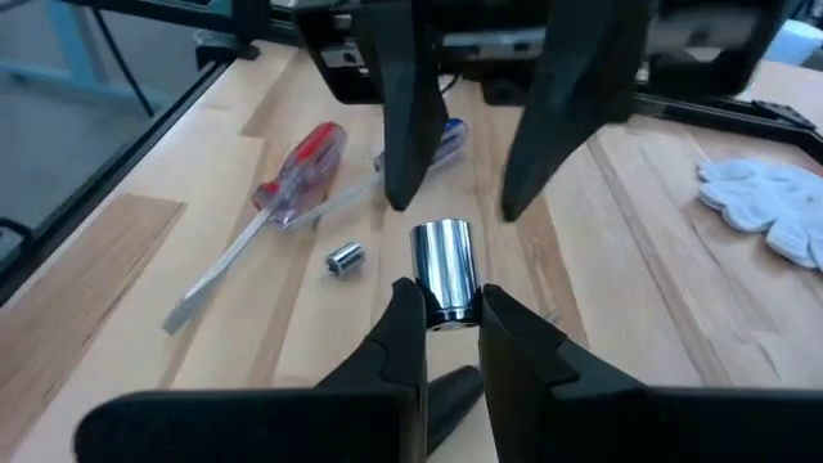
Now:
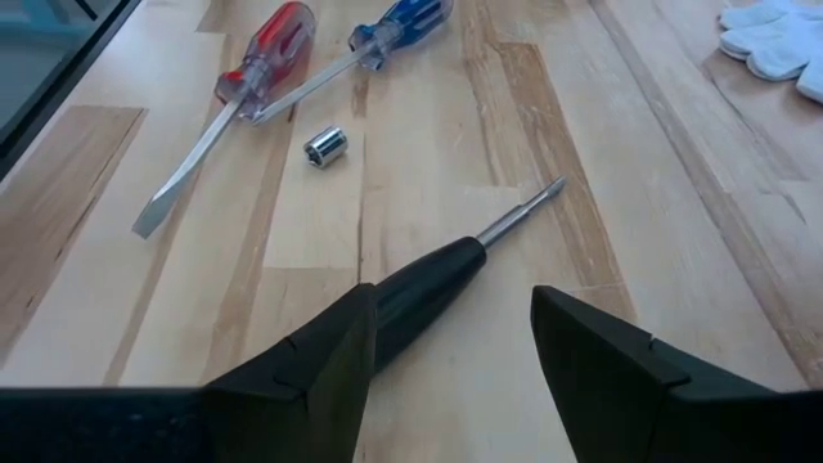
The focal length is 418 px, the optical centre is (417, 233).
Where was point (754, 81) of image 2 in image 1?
[728, 231]
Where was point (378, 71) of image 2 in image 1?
hidden
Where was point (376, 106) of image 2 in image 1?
[392, 222]
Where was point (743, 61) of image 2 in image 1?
[719, 211]
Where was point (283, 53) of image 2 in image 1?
[316, 166]
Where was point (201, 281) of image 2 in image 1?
[216, 380]
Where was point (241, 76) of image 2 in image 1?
[276, 188]
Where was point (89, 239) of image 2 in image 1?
[117, 327]
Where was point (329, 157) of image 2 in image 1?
[347, 270]
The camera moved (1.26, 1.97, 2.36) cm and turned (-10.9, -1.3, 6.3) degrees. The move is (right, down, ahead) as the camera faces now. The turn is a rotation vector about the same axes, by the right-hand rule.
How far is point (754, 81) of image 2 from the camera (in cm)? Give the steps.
In image 1: (728, 231)
Lens distortion: small
With the camera's turn undone = (728, 231) rotated by (10.9, 1.3, -6.3) degrees = (745, 113)
Parallax in y = 113 - 81 = 32 px
Pixels from centre = 113 - 233 = -120 px
Depth = (focal length * move down - pixels from centre * move ahead) / parallax = (418 * 1.97 - (-120) * 2.36) / 32 = (823.46 - (-283.2)) / 32 = 1106.66 / 32 = 34.6 cm
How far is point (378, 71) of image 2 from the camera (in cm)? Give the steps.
In image 1: hidden, so can't triangulate
Depth: about 29.8 cm
